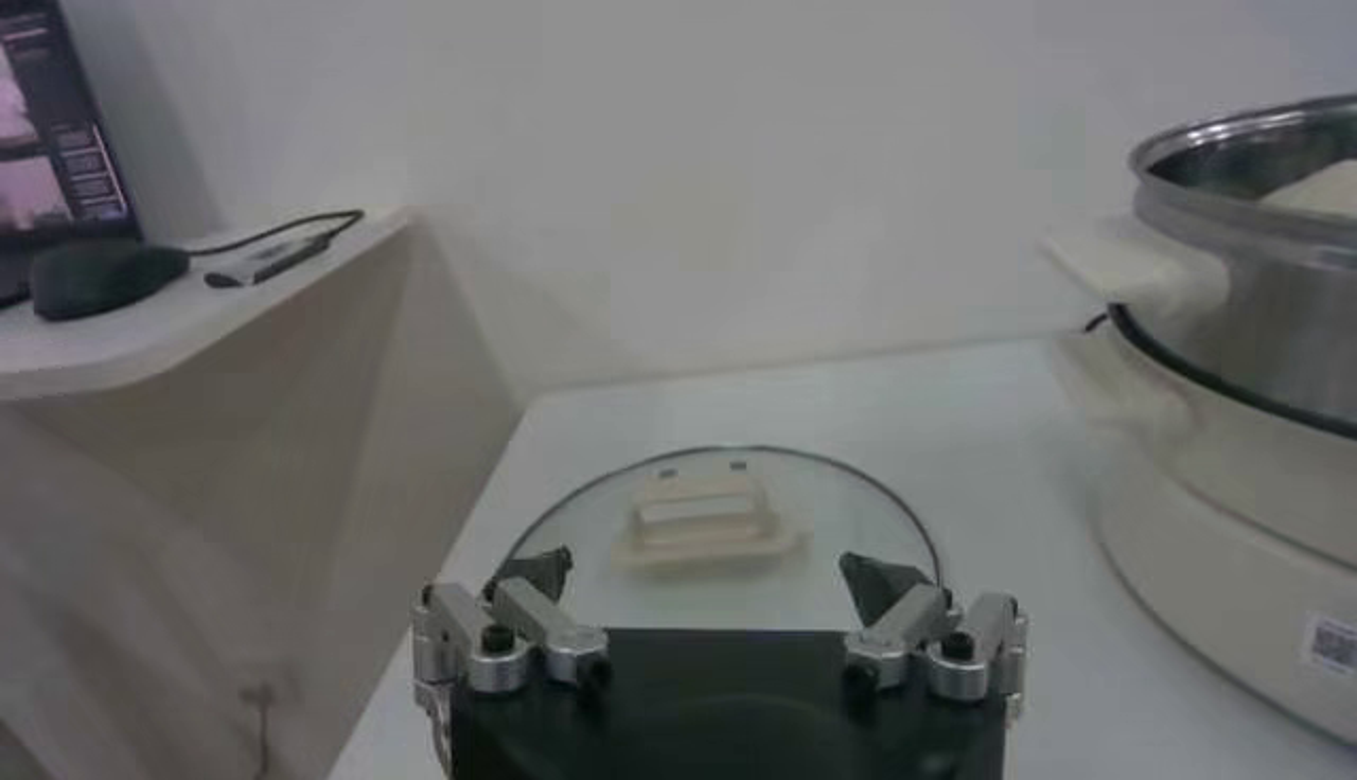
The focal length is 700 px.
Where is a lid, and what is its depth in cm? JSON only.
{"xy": [705, 535], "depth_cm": 41.4}
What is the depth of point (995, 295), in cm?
63.1
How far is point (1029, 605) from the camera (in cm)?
37.9
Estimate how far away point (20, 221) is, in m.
0.614
